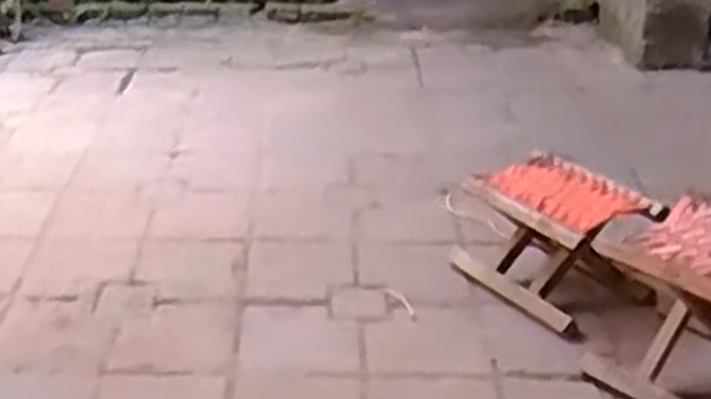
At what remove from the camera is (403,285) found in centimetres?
180.7

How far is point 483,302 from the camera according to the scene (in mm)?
1772

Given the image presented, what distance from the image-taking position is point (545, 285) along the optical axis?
1711 mm

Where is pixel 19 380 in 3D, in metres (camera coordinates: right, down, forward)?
(-0.526, 0.284, 1.501)

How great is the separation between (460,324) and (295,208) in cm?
52.9

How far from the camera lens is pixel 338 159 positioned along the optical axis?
228.1 centimetres

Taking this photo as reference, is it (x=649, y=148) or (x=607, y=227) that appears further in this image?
(x=649, y=148)

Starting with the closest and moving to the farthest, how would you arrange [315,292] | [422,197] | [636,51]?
[315,292], [422,197], [636,51]

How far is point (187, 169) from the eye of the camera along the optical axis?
7.329 feet

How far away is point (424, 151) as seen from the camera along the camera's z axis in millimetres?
2332

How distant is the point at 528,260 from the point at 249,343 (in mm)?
548

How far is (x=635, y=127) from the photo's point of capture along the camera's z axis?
2552mm

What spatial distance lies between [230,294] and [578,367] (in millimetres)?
602

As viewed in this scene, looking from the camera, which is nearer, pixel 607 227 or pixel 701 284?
pixel 701 284

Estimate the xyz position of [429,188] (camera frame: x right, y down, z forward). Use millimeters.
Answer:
(164, -25, 2206)

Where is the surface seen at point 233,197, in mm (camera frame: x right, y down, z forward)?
(-265, -5, 2097)

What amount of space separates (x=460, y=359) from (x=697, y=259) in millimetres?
395

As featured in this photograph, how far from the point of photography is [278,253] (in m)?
1.89

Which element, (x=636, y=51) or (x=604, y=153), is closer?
(x=604, y=153)

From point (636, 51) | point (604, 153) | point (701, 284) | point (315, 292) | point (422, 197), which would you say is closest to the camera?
point (701, 284)

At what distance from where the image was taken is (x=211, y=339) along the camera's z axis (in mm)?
1607

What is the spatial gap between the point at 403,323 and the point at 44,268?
2.230 feet

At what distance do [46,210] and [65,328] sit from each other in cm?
43.6
